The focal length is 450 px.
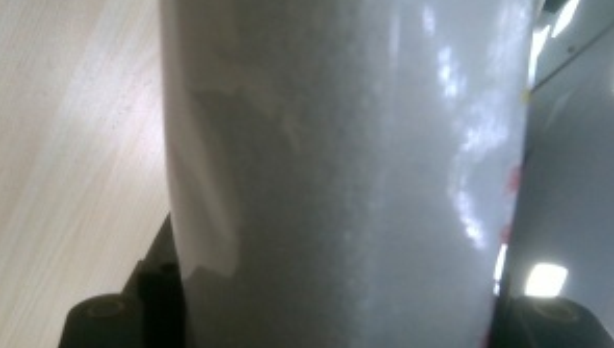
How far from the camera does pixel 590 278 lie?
2712 mm

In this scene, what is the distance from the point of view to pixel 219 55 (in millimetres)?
55

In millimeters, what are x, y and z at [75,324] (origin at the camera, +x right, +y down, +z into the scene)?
(-35, 22, 63)

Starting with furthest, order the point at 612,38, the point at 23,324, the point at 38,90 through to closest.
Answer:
the point at 612,38
the point at 23,324
the point at 38,90

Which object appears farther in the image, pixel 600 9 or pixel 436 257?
pixel 600 9

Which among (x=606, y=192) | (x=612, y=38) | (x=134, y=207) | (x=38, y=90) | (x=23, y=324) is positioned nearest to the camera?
(x=38, y=90)

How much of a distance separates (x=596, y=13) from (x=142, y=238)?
3731 mm

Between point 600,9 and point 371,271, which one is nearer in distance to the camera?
point 371,271

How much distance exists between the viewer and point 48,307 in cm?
26.8

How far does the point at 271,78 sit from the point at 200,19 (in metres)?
0.012

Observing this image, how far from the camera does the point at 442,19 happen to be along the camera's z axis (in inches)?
2.13

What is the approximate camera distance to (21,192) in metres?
0.209

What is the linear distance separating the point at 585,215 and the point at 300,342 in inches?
130.29

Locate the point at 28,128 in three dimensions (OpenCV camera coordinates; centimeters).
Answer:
(-13.0, -2.2, 19.8)

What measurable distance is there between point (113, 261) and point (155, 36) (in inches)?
6.72

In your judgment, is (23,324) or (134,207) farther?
(134,207)

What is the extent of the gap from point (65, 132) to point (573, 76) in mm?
3798

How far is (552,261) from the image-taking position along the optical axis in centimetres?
297.6

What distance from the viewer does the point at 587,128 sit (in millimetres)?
3147

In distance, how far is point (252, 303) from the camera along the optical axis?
0.201 ft

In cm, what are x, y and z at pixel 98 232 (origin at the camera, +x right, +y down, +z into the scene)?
(-14.2, 4.0, 29.3)

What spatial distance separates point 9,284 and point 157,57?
0.159 meters

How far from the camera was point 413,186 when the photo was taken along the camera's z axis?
0.192 ft
